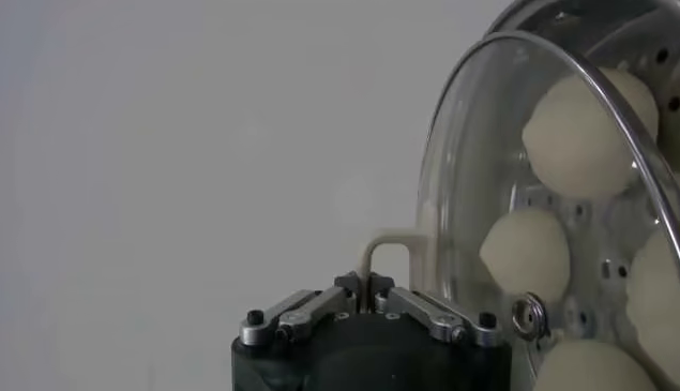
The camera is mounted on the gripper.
depth of the spot at pixel column 152, row 39 - 55.7 cm
camera range to the spot at pixel column 204, row 74 - 54.9 cm
the spot at pixel column 61, row 193 depth (from camera) - 56.4 cm
the spot at pixel column 425, row 84 distance from viewpoint - 55.8 cm
the spot at pixel column 99, row 42 camera range - 55.8 cm
